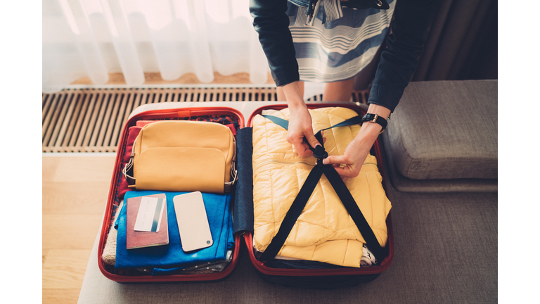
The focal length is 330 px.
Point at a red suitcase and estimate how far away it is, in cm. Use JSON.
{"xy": [239, 214], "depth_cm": 82.7}
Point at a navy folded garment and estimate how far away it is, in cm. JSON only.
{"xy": [175, 244], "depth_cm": 78.1}
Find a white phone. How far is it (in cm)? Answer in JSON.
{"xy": [193, 222], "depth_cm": 80.4}
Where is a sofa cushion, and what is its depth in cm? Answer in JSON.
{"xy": [445, 131], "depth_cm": 95.6}
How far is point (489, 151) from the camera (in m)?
0.919
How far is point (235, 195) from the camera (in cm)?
86.8
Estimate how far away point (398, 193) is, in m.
0.983
